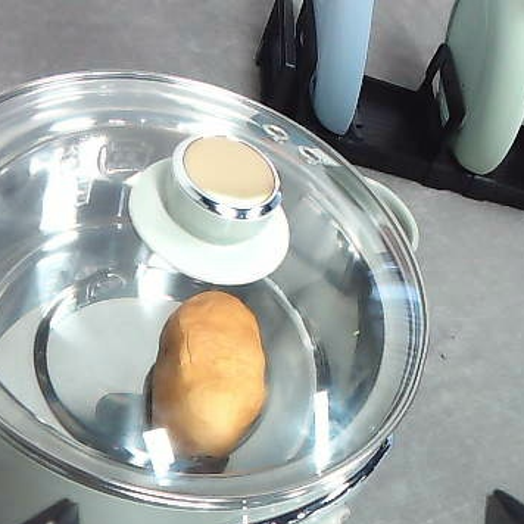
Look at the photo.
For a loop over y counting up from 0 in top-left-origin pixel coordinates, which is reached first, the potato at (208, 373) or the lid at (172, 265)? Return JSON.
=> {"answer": "the lid"}
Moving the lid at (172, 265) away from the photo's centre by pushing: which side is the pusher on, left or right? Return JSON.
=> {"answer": "right"}
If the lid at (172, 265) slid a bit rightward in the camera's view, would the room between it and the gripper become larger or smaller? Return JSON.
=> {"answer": "smaller"}
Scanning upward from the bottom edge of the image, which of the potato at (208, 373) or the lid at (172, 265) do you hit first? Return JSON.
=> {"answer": "the potato"}
